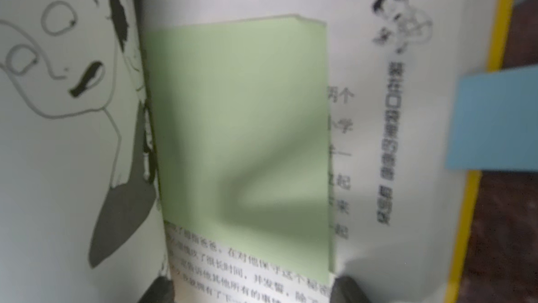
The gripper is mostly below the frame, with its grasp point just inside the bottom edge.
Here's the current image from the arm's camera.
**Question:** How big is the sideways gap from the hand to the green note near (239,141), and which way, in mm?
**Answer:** 5 millimeters to the left.

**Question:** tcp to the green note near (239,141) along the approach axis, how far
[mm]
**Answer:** 23 millimeters.

